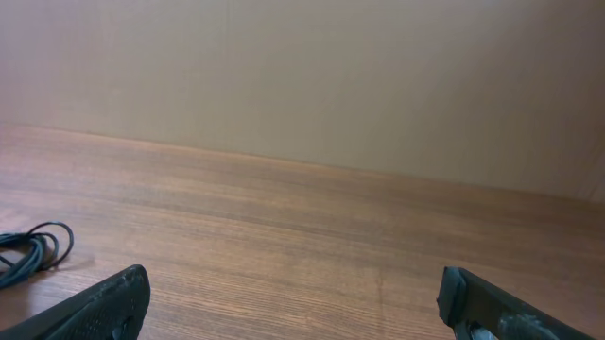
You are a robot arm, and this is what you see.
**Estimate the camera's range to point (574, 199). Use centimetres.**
59.5 cm

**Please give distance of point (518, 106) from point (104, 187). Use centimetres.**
71.9 cm

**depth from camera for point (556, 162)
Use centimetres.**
58.1 cm

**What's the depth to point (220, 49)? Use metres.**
0.565 m

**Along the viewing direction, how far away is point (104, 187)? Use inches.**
18.9 in

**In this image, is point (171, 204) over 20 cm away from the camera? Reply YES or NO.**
YES

